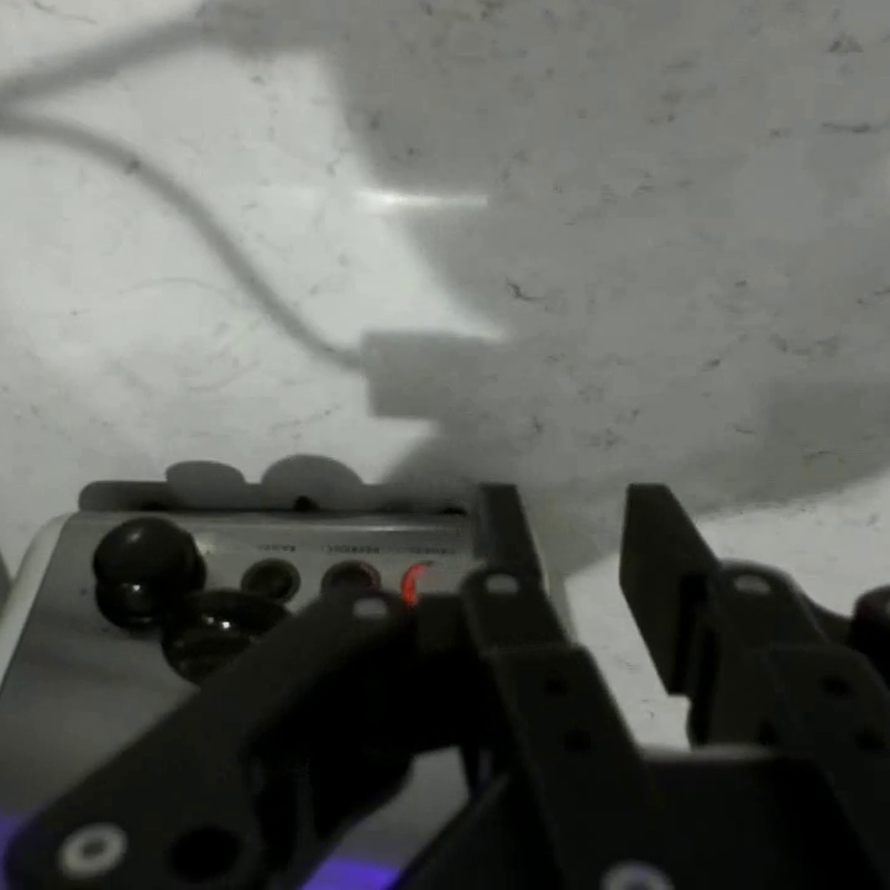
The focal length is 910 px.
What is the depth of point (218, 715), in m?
0.10
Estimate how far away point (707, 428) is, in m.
0.27
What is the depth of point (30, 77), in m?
0.20
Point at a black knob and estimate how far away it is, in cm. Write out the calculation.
Pixel: (148, 566)
Edges: (98, 606), (186, 533)
Size in the image = √((186 - 98)² + (606 - 533)²) = 114 px
Real size ≈ 3.0 cm
Distance = focal length · real size / size in the image = 910 · 3.0 / 114 = 23.9 cm
